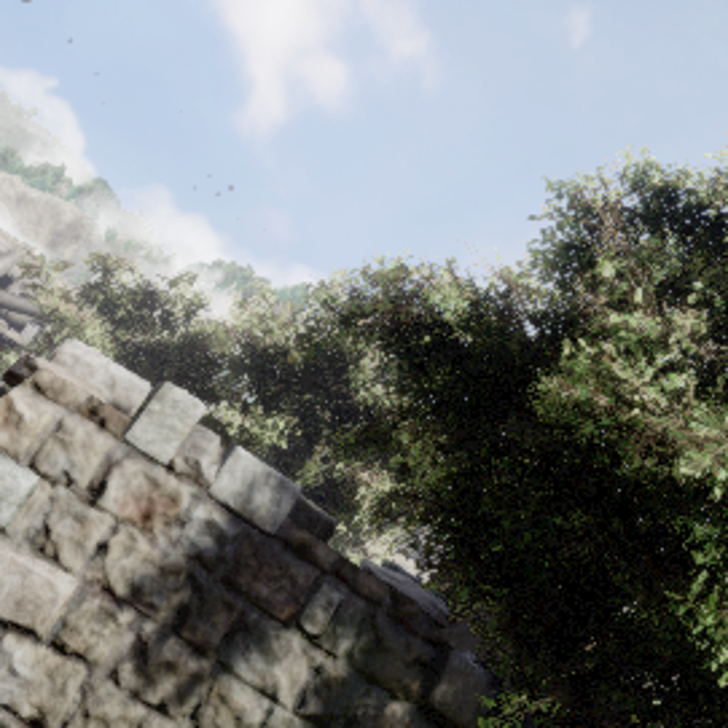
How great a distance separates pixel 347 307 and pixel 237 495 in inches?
117

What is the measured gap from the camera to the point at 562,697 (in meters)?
5.67

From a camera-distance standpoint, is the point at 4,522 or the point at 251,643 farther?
the point at 251,643

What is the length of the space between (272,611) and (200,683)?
0.62m

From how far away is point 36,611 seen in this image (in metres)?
4.89

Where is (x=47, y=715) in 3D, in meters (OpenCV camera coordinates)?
(-1.88, 2.06, 4.92)

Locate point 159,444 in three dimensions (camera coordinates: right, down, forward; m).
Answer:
(-1.31, 0.50, 5.30)

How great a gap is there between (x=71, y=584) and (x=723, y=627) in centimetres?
362

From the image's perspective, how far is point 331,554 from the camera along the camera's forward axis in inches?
225

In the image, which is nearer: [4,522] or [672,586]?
[4,522]

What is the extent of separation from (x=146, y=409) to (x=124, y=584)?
3.51 ft

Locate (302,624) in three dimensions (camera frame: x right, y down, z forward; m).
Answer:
(-0.43, 1.66, 5.56)

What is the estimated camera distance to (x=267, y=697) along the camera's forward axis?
547cm

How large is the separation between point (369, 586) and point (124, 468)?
180cm

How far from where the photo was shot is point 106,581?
513 centimetres

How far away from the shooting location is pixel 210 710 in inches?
209

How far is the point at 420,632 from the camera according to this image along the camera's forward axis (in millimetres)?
5887

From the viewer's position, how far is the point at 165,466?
535cm

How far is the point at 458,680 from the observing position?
5.86 m

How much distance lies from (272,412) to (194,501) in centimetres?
1310
